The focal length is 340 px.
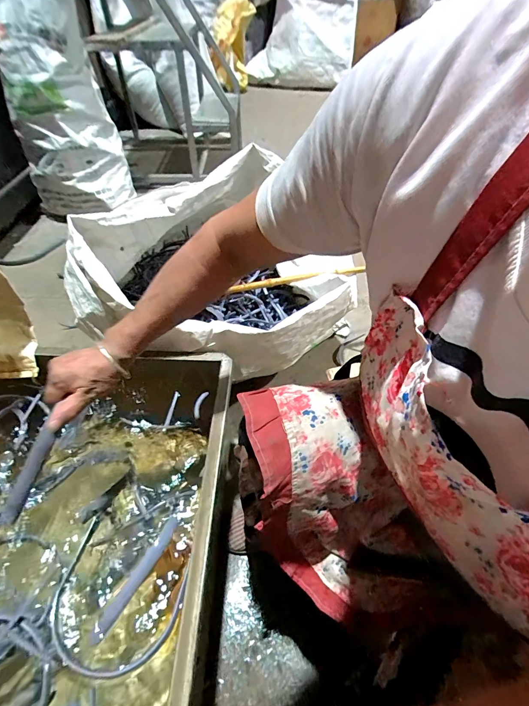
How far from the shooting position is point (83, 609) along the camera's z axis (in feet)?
1.408

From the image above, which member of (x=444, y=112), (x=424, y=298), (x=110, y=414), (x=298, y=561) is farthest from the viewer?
(x=110, y=414)

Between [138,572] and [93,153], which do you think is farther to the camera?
[93,153]

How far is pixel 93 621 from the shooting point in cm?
41.4

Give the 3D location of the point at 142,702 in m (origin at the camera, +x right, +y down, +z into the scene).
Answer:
(-0.180, 0.513, 0.461)

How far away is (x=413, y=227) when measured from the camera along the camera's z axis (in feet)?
0.657

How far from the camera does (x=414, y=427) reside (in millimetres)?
193

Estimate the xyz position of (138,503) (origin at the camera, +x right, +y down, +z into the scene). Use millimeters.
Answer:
(-202, 241, 520)

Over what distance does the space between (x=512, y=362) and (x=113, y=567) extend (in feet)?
1.779

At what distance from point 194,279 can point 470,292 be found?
0.926 feet

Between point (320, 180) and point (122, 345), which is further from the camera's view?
point (122, 345)

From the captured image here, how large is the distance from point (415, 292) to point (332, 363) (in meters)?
0.832

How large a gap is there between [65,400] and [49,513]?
0.368 meters

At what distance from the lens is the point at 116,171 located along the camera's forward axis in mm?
1482

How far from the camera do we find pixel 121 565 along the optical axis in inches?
18.29

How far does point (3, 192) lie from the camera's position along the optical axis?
1.424 m

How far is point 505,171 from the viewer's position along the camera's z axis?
15.7 centimetres

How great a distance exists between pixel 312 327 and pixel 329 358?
348 mm

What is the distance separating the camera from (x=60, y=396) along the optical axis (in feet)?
1.315

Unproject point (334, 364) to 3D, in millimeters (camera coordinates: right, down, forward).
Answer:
(213, 40, 1029)

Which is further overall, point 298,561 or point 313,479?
point 298,561

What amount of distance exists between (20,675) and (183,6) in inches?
111.84

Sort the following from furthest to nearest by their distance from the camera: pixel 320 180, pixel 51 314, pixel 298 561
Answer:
pixel 51 314
pixel 298 561
pixel 320 180
